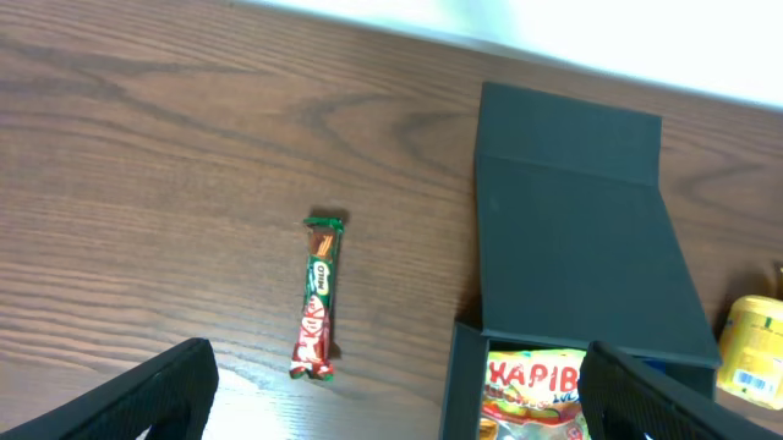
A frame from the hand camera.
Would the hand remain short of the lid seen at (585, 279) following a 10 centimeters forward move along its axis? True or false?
true
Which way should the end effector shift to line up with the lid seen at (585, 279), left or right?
right
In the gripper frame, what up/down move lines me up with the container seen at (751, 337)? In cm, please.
down by 18.6
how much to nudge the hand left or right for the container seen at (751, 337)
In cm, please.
right by 33.2
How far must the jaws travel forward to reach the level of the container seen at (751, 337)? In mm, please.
209
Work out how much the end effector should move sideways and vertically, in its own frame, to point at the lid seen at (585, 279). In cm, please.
right by 16.3, down by 12.1
